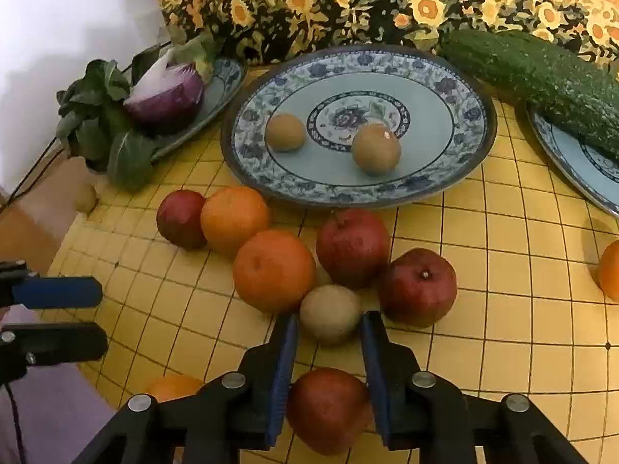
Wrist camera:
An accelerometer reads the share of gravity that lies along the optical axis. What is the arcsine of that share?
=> 55°
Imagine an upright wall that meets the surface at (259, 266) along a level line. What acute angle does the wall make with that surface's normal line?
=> 8°
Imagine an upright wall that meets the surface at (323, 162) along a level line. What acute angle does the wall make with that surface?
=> 88°
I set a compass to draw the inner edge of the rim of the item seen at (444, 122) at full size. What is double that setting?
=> 16.2 centimetres
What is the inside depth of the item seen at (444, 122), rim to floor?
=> 1.4 centimetres
